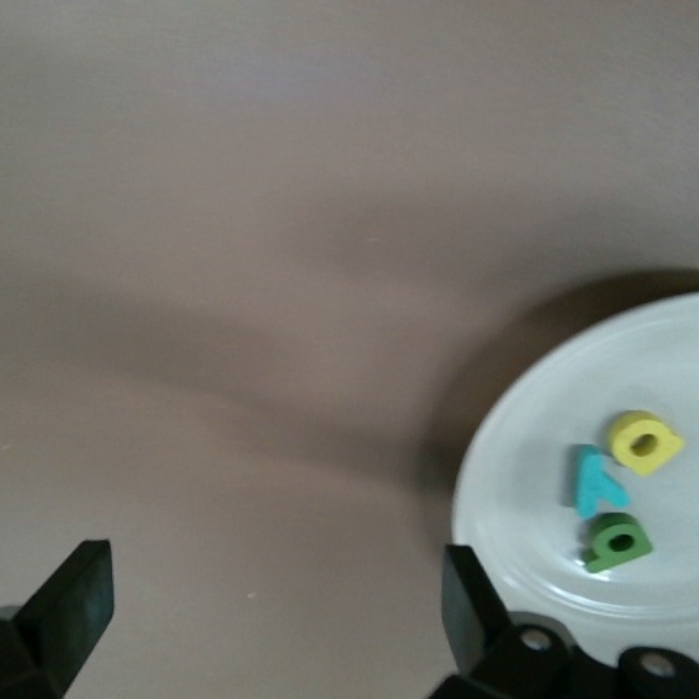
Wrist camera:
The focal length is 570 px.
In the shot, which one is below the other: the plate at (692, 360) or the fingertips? the fingertips
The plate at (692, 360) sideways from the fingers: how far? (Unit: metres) 0.164 m to the right
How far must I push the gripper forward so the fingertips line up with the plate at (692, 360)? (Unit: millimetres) around 69 mm
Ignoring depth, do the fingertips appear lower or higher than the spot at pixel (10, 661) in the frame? higher
